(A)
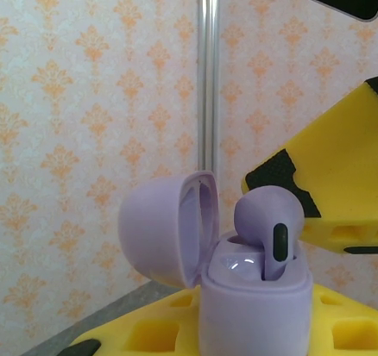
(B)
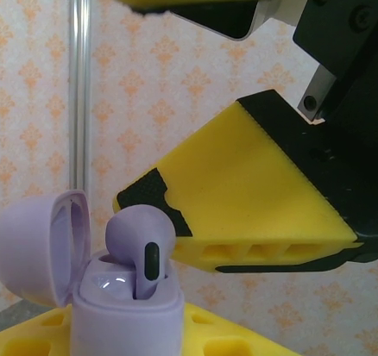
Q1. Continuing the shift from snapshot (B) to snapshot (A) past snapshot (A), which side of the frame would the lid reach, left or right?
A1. right

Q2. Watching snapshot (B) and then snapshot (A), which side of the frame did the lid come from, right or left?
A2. left

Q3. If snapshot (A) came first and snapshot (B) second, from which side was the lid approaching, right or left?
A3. right

